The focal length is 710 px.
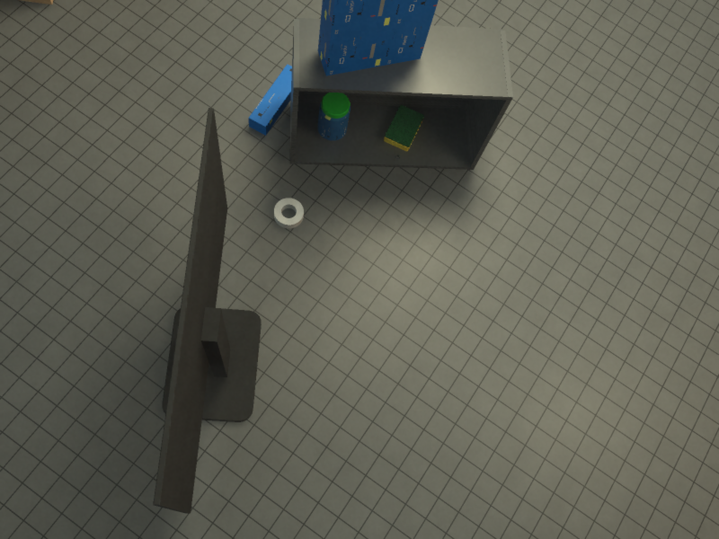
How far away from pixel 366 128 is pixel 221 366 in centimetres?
64.2

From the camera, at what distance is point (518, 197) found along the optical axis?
62.55 inches

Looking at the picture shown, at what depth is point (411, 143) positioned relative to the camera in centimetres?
157.5

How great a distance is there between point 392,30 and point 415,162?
1.291 feet

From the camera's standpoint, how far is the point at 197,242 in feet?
3.25

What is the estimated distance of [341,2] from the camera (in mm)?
1128

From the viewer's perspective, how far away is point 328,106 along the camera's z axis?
148.1 cm

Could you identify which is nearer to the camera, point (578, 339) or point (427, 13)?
point (427, 13)

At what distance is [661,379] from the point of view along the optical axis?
147.6cm

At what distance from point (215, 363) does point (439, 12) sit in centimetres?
104.0

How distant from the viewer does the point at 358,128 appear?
5.222ft

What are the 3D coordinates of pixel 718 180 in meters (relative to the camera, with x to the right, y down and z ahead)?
(0.842, -0.210, 1.666)

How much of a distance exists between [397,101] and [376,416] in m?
0.70

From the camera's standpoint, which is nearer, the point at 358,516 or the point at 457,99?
the point at 358,516

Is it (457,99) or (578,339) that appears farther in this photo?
(457,99)

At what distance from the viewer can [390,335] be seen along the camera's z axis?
1.44 m

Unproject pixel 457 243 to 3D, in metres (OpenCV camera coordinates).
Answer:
(0.210, -0.055, 1.531)

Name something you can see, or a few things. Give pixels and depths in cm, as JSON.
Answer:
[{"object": "jar", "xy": [333, 116], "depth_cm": 148.1}, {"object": "sponge", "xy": [403, 128], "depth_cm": 157.7}, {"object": "box", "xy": [272, 102], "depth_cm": 155.9}]
